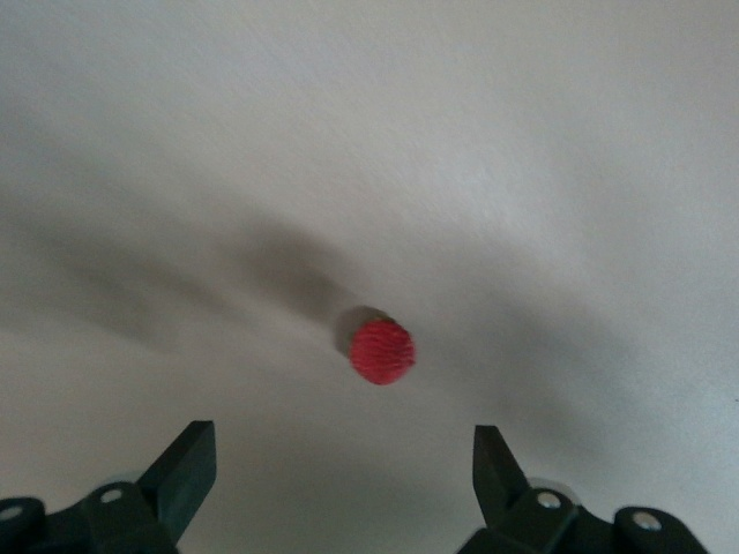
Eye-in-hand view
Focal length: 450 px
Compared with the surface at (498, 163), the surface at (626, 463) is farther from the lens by 82 mm.
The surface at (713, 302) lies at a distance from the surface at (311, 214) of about 237 mm.
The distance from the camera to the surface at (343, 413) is 236 mm.
